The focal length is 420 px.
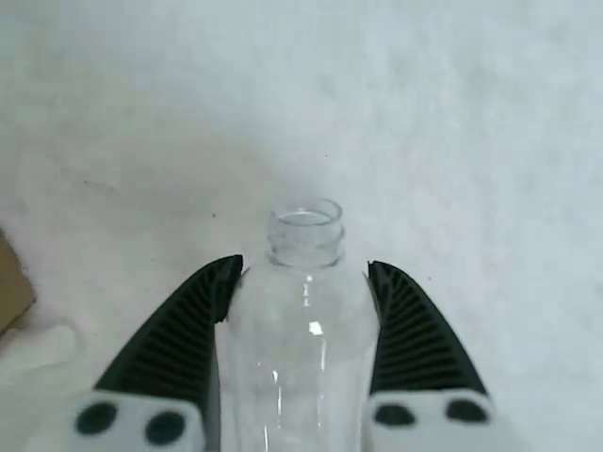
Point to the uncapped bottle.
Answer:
[301,340]

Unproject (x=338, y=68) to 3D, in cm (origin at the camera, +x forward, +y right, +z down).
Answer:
(13.0, 0.9, -4.8)

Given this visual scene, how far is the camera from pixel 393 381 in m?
0.089

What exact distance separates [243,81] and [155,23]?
1.19 inches

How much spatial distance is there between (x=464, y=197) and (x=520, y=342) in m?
0.067

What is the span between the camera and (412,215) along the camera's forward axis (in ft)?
0.485

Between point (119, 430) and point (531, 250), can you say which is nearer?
point (119, 430)

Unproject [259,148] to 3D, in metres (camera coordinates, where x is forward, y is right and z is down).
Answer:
(0.141, -0.017, -0.026)

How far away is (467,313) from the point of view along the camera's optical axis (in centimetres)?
16.3

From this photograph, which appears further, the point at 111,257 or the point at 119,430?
the point at 111,257

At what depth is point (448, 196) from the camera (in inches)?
5.70

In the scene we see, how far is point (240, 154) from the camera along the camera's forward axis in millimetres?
142

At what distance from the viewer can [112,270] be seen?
0.161 m

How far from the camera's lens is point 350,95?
133 mm

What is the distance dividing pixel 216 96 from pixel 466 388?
0.354ft

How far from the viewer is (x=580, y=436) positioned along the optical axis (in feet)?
0.609

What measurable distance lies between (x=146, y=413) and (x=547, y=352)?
156mm
